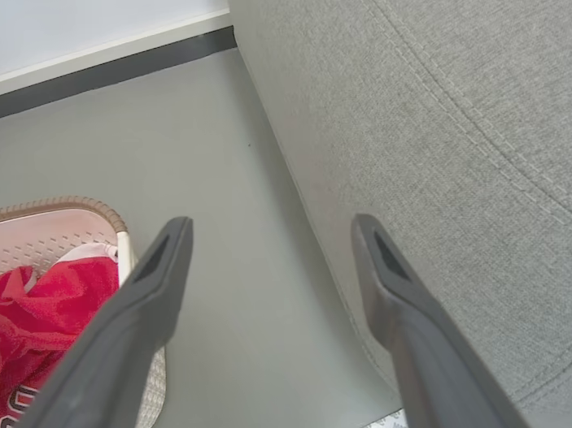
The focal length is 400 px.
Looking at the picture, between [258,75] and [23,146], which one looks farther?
[23,146]

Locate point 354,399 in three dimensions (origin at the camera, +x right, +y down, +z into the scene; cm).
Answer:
(7.1, 19.2, 40.8)

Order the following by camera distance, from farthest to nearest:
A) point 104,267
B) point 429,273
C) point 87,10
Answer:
point 87,10, point 104,267, point 429,273

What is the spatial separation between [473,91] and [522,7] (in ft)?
0.14

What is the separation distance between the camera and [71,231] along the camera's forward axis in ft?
1.37

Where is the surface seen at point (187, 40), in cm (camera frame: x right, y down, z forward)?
(-16.1, -28.6, 65.6)

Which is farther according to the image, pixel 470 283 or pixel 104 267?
pixel 104 267

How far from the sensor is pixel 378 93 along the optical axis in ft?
0.69

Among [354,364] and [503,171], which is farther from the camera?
[354,364]

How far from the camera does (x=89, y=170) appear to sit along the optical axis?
1.922 feet

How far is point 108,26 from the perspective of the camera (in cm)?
60.6

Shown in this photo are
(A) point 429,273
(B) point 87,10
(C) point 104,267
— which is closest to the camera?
(A) point 429,273

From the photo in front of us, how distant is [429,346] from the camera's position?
0.251 feet

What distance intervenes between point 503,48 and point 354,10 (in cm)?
9.0

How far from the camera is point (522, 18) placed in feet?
0.57

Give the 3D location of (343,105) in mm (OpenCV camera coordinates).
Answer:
(34, -64, 234)

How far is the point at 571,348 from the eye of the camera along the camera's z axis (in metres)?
0.16

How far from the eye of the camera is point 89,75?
654mm

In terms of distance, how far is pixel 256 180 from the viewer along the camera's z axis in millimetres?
549

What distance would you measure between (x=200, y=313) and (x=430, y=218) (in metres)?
0.35

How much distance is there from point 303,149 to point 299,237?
0.687ft

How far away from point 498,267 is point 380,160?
79 millimetres

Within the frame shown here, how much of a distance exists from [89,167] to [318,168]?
1.446 feet
